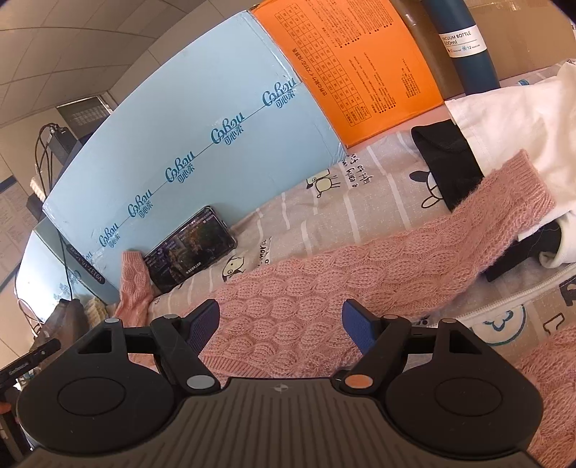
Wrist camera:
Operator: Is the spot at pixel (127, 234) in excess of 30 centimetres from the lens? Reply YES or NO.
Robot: YES
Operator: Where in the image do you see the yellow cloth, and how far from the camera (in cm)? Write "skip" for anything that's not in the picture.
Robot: skip
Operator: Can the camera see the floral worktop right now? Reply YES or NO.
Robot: NO
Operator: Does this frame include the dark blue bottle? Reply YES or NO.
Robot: YES
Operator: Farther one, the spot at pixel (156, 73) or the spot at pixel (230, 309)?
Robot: The spot at pixel (156, 73)
